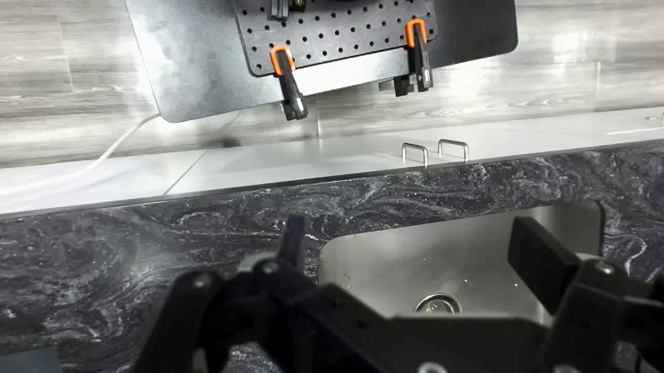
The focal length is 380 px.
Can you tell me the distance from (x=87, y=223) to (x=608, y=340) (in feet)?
1.819

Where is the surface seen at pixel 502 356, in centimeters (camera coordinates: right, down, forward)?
(3.7, 3.7, 8.3)

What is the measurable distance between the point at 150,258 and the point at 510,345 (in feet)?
1.706

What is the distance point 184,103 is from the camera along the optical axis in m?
0.552

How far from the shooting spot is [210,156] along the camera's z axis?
0.980m

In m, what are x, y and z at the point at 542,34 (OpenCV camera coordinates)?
(0.807, -0.597, 1.481)

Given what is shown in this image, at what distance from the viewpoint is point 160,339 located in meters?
0.086

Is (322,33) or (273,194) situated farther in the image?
(322,33)

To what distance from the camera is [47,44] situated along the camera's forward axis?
3.613ft

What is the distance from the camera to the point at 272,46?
57.8 centimetres

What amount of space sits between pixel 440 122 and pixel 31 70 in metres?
1.330

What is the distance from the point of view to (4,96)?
1.103 m

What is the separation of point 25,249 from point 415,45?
1.996 feet

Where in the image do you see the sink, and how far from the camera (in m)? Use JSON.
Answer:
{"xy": [389, 259], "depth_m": 0.760}

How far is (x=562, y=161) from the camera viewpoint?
634 mm

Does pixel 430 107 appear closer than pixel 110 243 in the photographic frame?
No

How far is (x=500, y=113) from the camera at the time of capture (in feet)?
4.907

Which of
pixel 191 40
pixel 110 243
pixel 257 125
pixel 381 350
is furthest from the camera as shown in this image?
pixel 257 125
